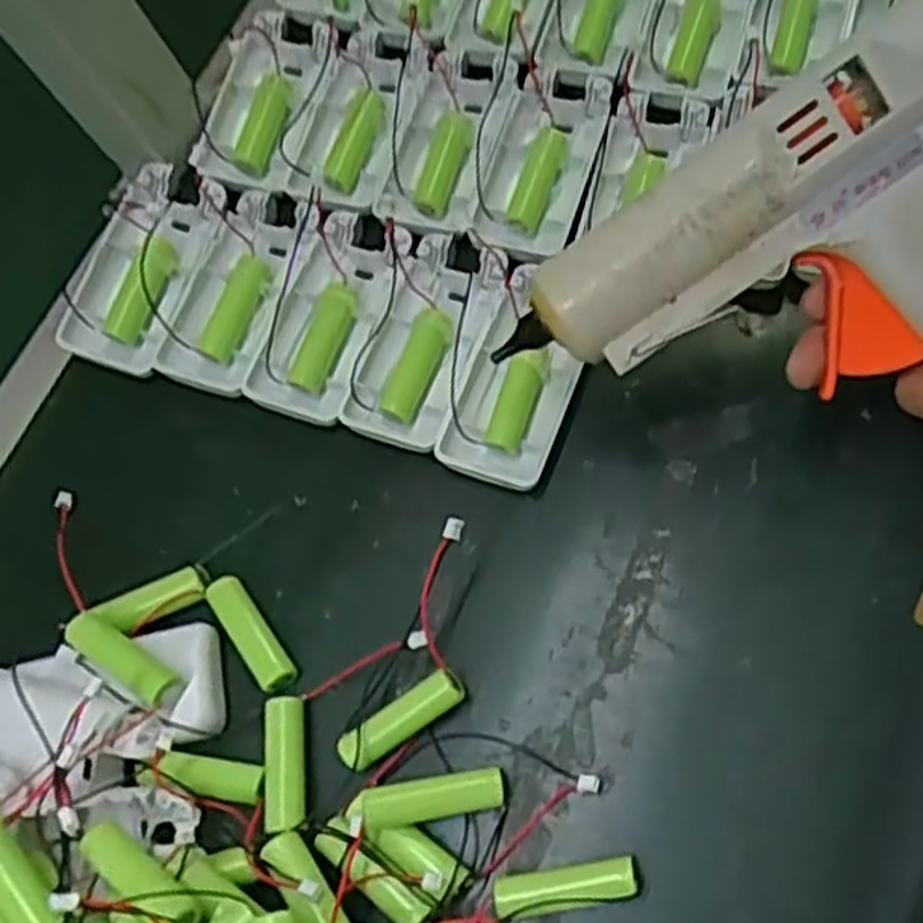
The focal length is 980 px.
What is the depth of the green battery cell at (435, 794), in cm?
34.8
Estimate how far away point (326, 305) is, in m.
0.40
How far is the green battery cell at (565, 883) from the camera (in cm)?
33.8
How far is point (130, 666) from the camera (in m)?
0.36
